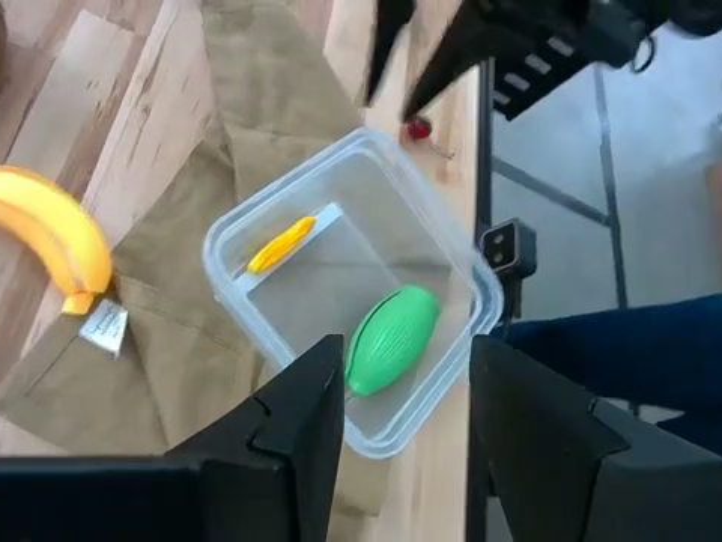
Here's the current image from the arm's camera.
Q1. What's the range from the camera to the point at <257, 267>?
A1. About 34 cm

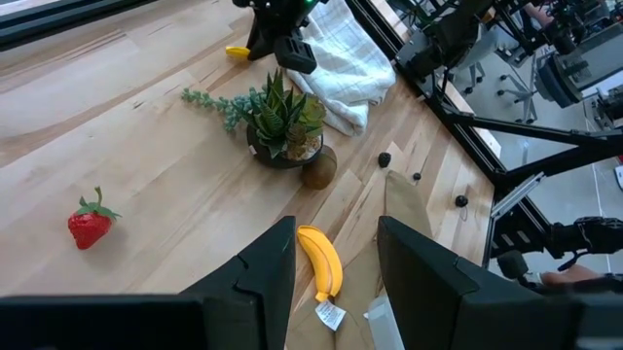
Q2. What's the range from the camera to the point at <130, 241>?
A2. About 31 cm

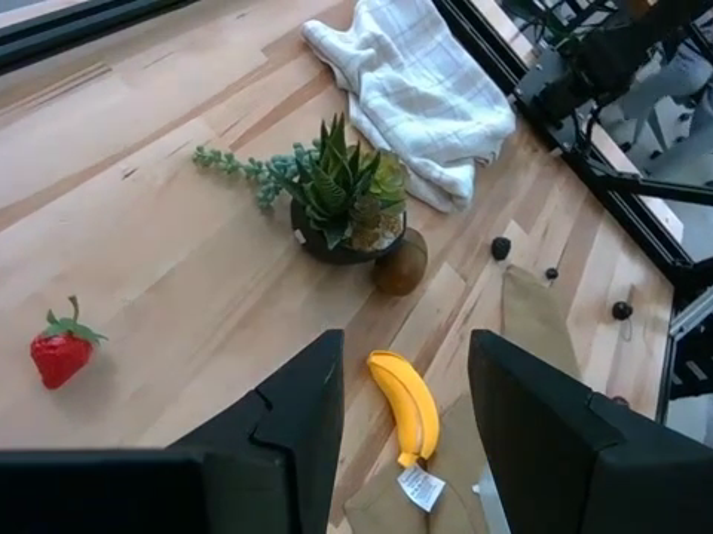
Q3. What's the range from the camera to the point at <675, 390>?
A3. About 90 cm

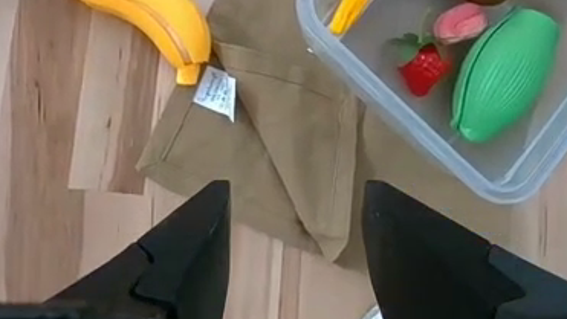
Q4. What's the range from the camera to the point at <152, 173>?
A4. About 30 cm

